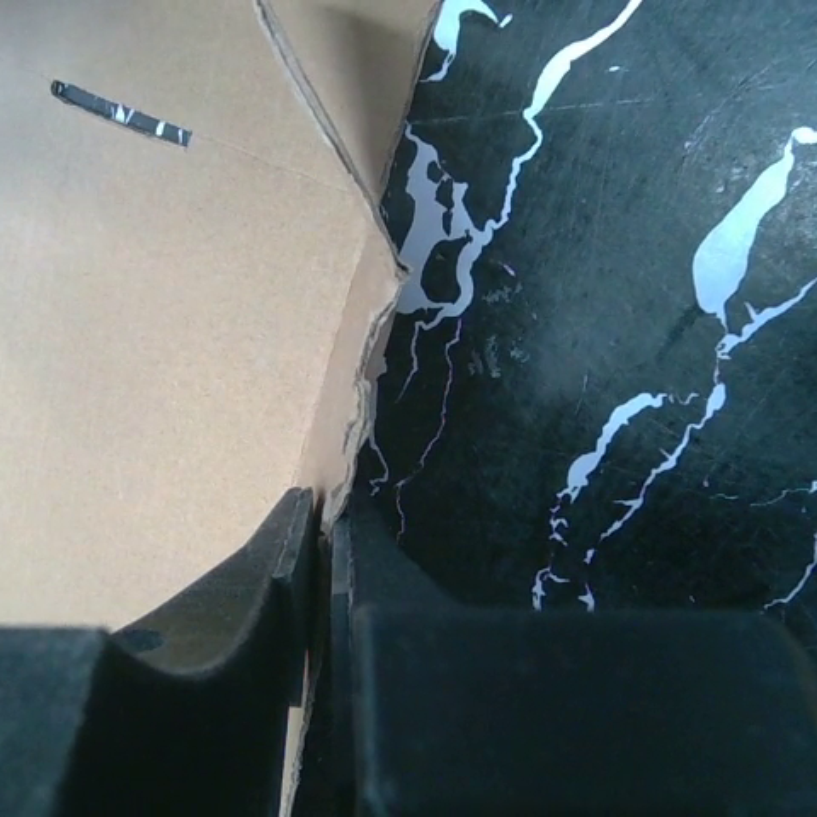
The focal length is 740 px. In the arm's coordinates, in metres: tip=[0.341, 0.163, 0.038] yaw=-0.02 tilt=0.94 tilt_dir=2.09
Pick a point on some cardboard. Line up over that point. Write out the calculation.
Cardboard: pixel (33, 314)
Spot straight below the gripper: (382, 485)
Offset right in the image ≈ -0.128 m
Offset up in the image ≈ 0.041 m
Image right, in the arm's axes = (cos(yaw), sin(yaw)) = (cos(-0.02), sin(-0.02)) = (1.000, -0.020)
Image up, in the arm's axes = (-sin(yaw), cos(yaw)) = (0.020, 1.000)
Move = offset right × image right + offset up × image up = -0.128 × (1.000, -0.020) + 0.041 × (0.020, 1.000) = (-0.127, 0.044) m
Target = tip + move = (0.341, 0.163) + (-0.127, 0.044) = (0.214, 0.207) m
Length of the move = √((-0.127)² + 0.044²) = 0.134 m
Lined up before the move (within 0.02 m)? 0.134 ≥ 0.02, so no
